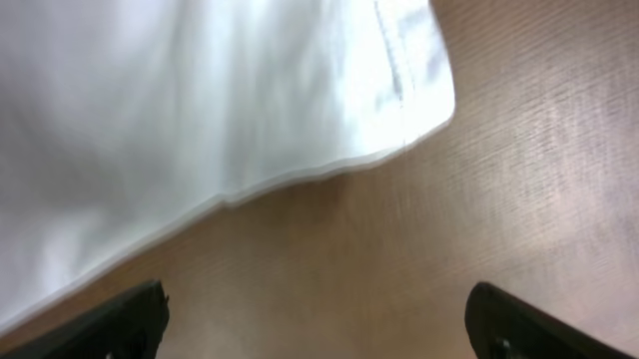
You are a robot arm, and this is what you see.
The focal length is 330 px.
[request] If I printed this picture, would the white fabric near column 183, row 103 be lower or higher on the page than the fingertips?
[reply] higher
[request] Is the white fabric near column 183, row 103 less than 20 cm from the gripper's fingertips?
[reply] yep
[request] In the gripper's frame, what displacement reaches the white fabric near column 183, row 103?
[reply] left by 5.2 cm; up by 4.6 cm; forward by 5.4 cm
